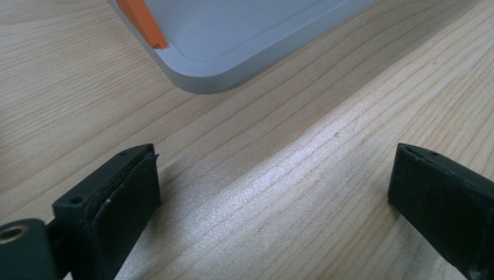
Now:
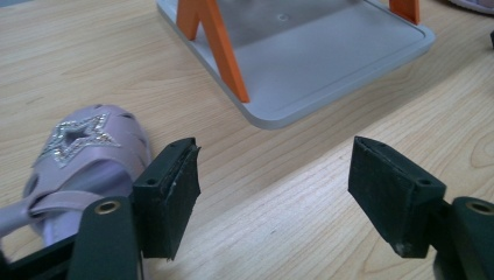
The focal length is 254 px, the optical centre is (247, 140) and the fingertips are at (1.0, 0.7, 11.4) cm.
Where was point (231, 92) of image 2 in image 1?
[138, 33]
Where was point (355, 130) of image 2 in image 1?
[359, 81]
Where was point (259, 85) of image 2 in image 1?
[188, 18]
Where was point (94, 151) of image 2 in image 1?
out of view
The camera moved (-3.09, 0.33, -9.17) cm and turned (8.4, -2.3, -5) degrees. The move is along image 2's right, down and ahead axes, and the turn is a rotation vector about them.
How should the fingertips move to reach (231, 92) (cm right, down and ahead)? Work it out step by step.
Same point in image 1: (138, 33)
Lens distortion: small
Corrected for the turn = (138, 33) rotated by (-8.4, 2.3, 5) degrees = (162, 68)
Disparity in x = 162 − 231 = -69 px
Pixels from centre = 162 − 247 = -85 px
Depth = (focal length × move right − pixels from centre × move ahead) ÷ disparity = (254 × (-3.09) − (-85) × (-9.17)) ÷ (-69) = (-784.86 − 779.45) ÷ (-69) = -1564.31 ÷ (-69) = 22.7 cm
Right of the camera = (x − centre x) × depth ÷ focal length = (231 − 247) × 22.7 ÷ 254 = -1.4 cm
Down from the camera = (y − centre y) × depth ÷ focal length = (92 − 140) × 22.7 ÷ 254 = -4.3 cm
From the fingertips = (right, down, depth) − fingertips = (-1.4, -4.3, 22.7) − (1.0, 0.7, 11.4) = (-2.4, -5.0, 11.3) cm
Between the fingers? no
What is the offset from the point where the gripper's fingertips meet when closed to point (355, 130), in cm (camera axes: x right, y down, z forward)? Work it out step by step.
Same point in image 1: (359, 81)
Lens distortion: small
Corrected for the turn = (359, 81) rotated by (-8.4, 2.3, 5) degrees = (372, 129)
Disparity in x = 372 − 355 = 17 px
Pixels from centre = 372 − 247 = 125 px
Depth = (focal length × move right − pixels from centre × move ahead) ÷ disparity = (254 × (-3.09) − 125 × (-9.17)) ÷ 17 = (-784.86 − (-1146.25)) ÷ 17 = 361.39 ÷ 17 = 21.3 cm
Right of the camera ≈ 9.2 cm
Down from the camera ≈ -0.9 cm
From the fingertips = (right, down, depth) − fingertips = (9.2, -0.9, 21.3) − (1.0, 0.7, 11.4) = (8.2, -1.6, 9.9) cm
Between the fingers? no
